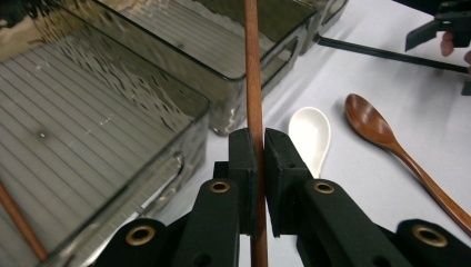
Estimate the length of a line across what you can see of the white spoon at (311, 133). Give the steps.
Actual size ≈ 5.3 cm
Edge pixels: (298, 109), (324, 157)
Size in pixels = √((324 - 298)² + (157 - 109)²) = 55 px
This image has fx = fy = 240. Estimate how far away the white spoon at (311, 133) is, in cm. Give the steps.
Distance = focal length × actual size / size in pixels = 240 × 5.3 / 55 = 23.1 cm
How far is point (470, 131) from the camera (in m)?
0.286
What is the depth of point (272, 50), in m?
0.203
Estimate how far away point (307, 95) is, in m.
0.286
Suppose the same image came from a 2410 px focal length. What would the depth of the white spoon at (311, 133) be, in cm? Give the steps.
Distance = focal length × actual size / size in pixels = 2410 × 5.3 / 55 = 232.2 cm
